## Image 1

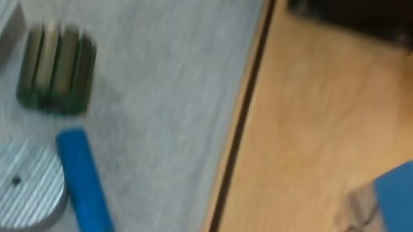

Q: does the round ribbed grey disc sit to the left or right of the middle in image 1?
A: left
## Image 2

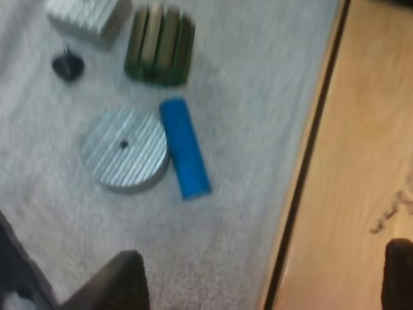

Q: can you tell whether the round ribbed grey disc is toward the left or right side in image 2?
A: left
